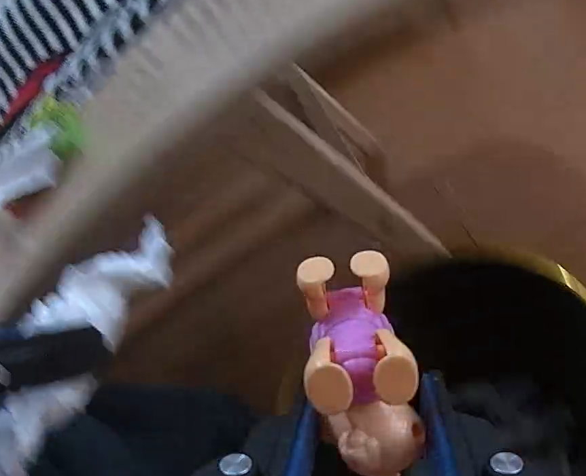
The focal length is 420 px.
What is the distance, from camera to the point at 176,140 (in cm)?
22.4

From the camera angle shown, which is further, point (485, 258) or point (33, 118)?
point (33, 118)

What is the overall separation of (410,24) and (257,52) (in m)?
1.07

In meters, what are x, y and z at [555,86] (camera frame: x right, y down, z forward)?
(0.500, -0.322, 0.675)

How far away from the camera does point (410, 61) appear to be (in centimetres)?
95.7

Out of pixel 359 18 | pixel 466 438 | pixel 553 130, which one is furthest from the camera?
pixel 553 130

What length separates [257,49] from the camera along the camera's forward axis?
231mm

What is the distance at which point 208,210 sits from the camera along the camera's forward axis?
606 mm

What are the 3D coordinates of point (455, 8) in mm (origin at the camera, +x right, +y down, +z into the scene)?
(438, -698, 1037)

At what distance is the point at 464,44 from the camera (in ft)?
2.96

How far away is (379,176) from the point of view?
76.9 centimetres

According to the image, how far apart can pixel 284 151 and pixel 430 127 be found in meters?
0.55

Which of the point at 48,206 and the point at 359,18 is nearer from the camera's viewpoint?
the point at 359,18

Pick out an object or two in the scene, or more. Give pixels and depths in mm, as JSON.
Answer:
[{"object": "small plastic doll", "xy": [359, 363], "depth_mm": 95}, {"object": "light wooden table", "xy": [302, 44], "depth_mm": 208}]

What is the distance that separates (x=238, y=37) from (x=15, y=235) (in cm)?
27.5

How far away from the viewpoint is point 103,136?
0.32 m

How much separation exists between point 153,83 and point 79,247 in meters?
0.15

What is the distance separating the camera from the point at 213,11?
397mm
